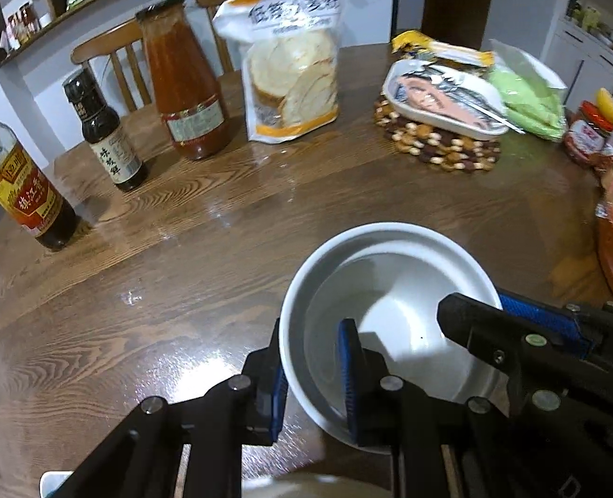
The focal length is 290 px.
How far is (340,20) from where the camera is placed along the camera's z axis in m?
0.232

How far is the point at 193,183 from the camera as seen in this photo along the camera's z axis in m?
0.291

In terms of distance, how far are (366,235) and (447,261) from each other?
36 millimetres

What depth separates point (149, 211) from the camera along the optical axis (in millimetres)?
276

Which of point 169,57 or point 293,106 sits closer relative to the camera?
point 169,57

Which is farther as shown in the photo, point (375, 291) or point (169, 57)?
point (169, 57)

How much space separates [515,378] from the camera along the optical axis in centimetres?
5.9

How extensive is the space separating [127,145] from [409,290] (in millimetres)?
311

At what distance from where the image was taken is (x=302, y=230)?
0.810ft

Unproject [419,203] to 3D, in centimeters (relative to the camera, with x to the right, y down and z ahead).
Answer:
(10.6, -4.4, 25.5)

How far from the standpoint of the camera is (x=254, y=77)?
0.789ft

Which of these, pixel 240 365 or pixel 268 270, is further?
pixel 268 270

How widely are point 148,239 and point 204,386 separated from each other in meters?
0.155

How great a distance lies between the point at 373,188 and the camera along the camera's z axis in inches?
10.52

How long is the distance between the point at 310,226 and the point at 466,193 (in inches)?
6.41

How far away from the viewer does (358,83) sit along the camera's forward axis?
0.386 m

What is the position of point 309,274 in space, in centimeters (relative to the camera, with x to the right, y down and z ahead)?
(0.1, 0.9, 10.0)

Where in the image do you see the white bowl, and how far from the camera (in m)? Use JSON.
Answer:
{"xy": [389, 304], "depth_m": 0.137}
